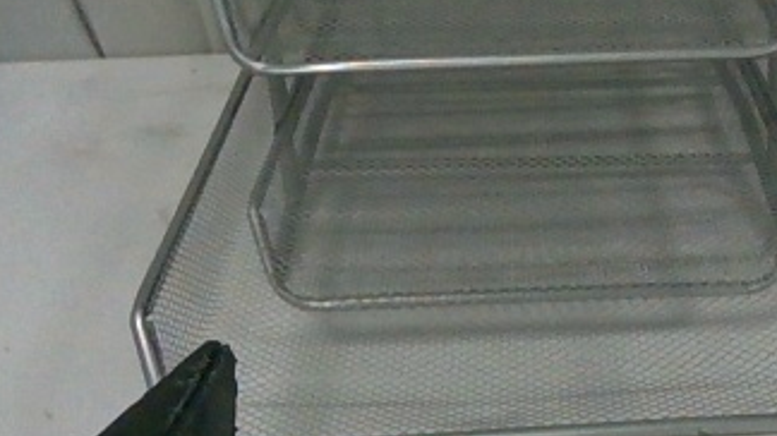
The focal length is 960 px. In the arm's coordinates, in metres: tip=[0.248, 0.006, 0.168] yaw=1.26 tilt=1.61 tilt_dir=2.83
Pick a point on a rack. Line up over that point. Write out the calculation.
Rack: at (514, 58)
Where the gripper would land: below the picture
Error right in the picture ≈ -0.010 m
Error up in the picture ≈ 0.288 m
Picture right, in the arm's axes = (cos(yaw), sin(yaw)) = (cos(1.26), sin(1.26)) = (0.306, 0.952)
Picture up, in the arm's axes = (-sin(yaw), cos(yaw)) = (-0.952, 0.306)
Move = error right * picture right + error up * picture up = -0.010 * (0.306, 0.952) + 0.288 * (-0.952, 0.306) = (-0.277, 0.079) m
Target = tip + move = (0.248, 0.006) + (-0.277, 0.079) = (-0.029, 0.085) m
Distance to move = sqrt((-0.277)^2 + 0.079^2) = 0.288 m
Lined up before the move (within 0.02 m)? 0.288 >= 0.02, so no
